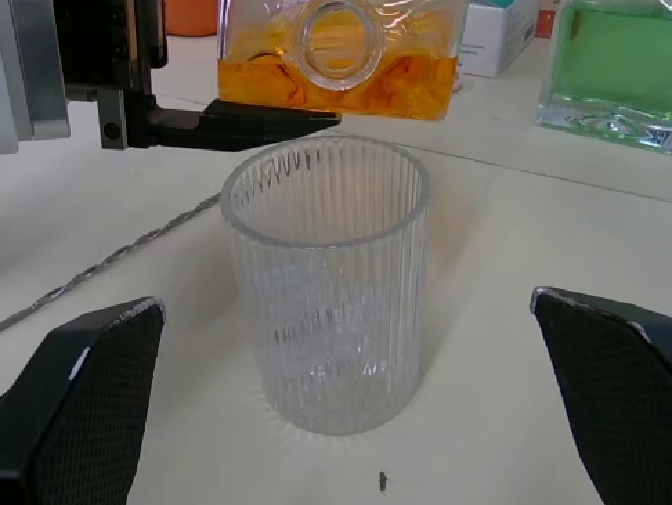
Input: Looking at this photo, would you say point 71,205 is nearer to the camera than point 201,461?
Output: No.
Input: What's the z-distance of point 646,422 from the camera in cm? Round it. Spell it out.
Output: Seven centimetres.
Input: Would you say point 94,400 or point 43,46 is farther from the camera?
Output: Point 43,46.
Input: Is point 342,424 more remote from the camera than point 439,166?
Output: No.
